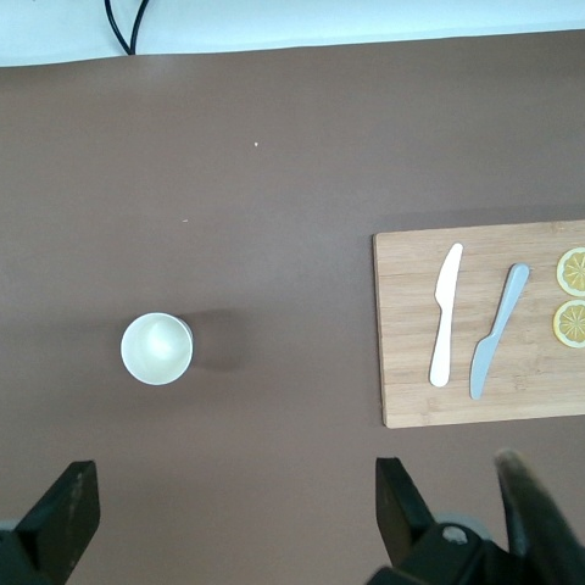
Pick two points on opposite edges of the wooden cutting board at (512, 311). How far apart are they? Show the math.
Real size ≈ 23.5 cm
Edge pixels: (507, 226), (519, 418)
Size in the image = √((519 − 507)² + (418 − 226)²) = 192 px
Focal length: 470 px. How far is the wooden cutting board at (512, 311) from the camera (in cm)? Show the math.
Distance = focal length × real size ÷ size in the image = 470 × 23.5 ÷ 192 = 57.5 cm
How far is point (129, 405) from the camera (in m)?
0.58
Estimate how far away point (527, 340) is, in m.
0.57
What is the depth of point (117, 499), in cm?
58.6
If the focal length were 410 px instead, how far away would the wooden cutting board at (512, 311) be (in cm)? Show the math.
Distance = focal length × real size ÷ size in the image = 410 × 23.5 ÷ 192 = 50.2 cm
